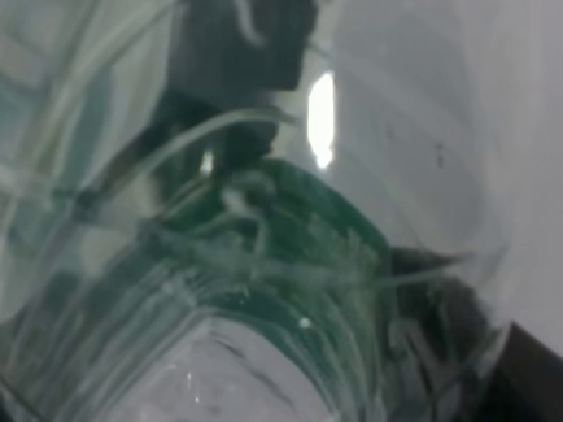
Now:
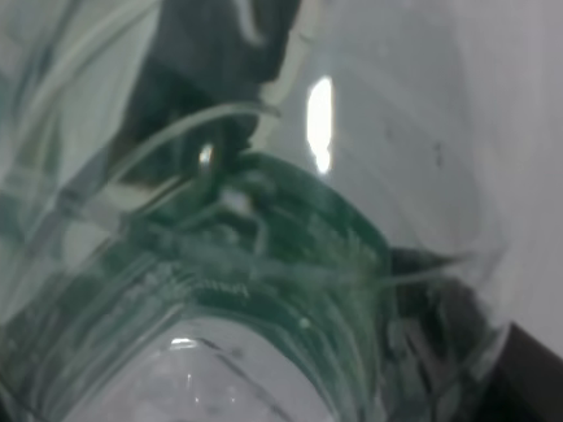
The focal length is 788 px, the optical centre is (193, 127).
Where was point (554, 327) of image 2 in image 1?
out of view
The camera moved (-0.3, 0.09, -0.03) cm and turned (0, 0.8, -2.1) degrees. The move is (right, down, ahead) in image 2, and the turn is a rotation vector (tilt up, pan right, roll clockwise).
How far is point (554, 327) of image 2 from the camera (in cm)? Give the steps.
Same point in image 1: out of view, so can't triangulate
Depth by eye ≈ 43.7 cm
